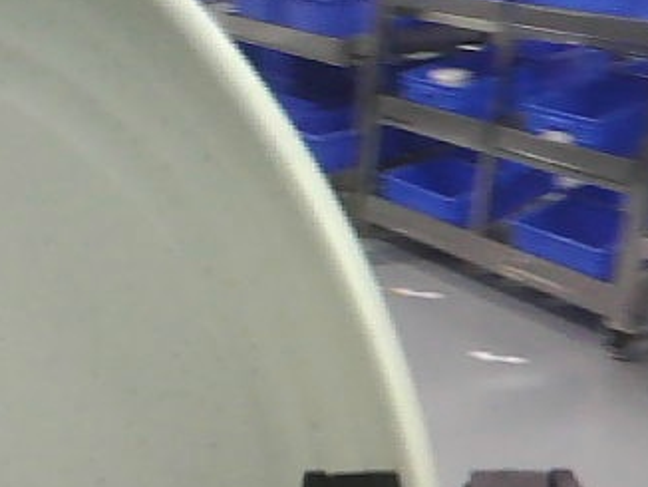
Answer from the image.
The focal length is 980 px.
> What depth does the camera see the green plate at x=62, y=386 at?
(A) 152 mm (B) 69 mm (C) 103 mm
(A) 152 mm
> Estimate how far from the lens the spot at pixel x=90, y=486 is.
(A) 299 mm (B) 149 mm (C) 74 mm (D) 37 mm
(B) 149 mm
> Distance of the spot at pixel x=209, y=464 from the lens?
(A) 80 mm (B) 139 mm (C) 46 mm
(B) 139 mm
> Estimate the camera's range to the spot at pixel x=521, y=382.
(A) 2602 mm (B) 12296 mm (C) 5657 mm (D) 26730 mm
(A) 2602 mm
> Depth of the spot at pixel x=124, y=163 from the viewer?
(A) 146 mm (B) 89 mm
(A) 146 mm
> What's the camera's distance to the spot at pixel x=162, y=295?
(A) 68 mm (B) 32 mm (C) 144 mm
(C) 144 mm
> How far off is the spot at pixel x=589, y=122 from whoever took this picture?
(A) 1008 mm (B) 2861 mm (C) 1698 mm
(B) 2861 mm
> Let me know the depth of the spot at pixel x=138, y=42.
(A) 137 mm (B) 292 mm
(A) 137 mm
